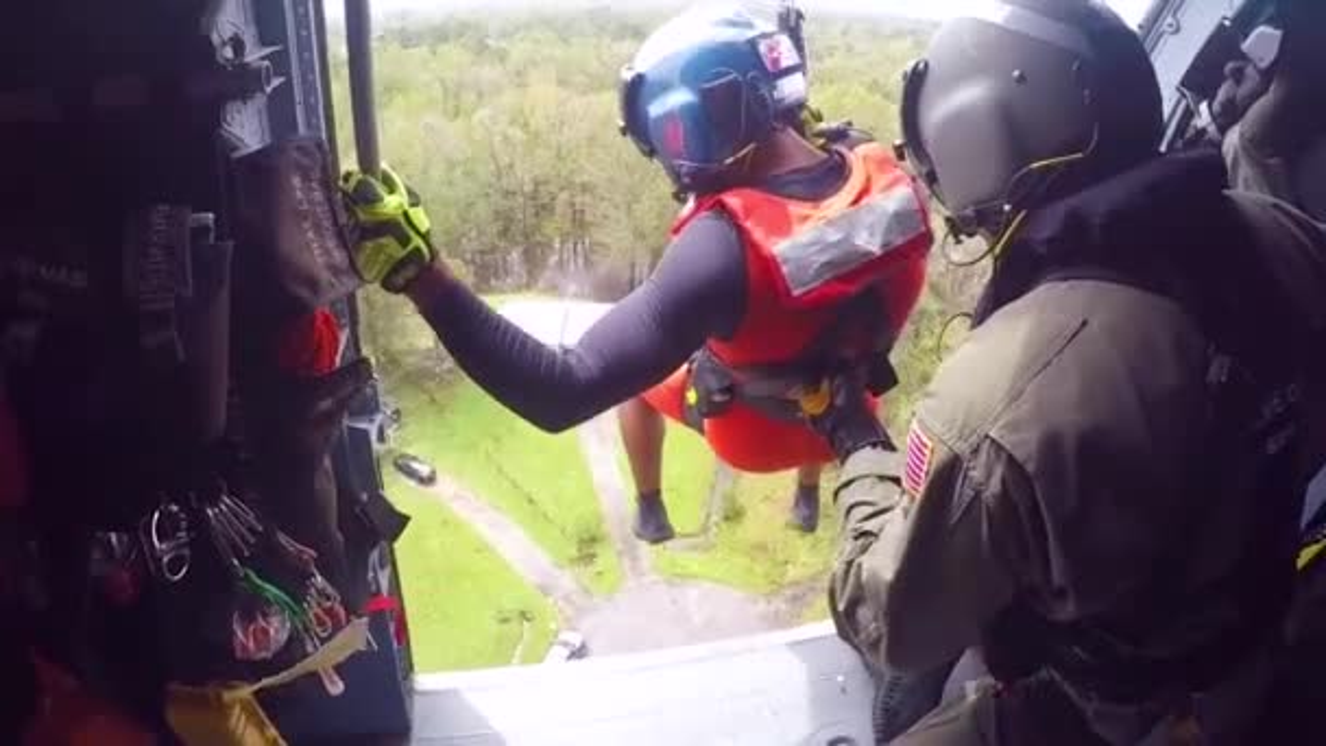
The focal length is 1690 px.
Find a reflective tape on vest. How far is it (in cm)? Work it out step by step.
Position in the image: (849, 241)
Edges: (784, 273), (919, 206)
Apparent size = √((919 − 784)² + (273 − 206)²) = 151 px
Physical size ≈ 20.9 cm
Depth = focal length × physical size / apparent size = 1690 × 20.9 / 151 = 233.9 cm
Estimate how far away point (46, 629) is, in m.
1.619
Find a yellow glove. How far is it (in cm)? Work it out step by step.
Position in the image: (387, 227)
Edges: (363, 173), (404, 289)
Apparent size = √((404 − 363)² + (289 − 173)²) = 123 px
Physical size ≈ 14.8 cm
Depth = focal length × physical size / apparent size = 1690 × 14.8 / 123 = 203.3 cm
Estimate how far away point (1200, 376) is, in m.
1.861
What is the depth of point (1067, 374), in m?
1.835
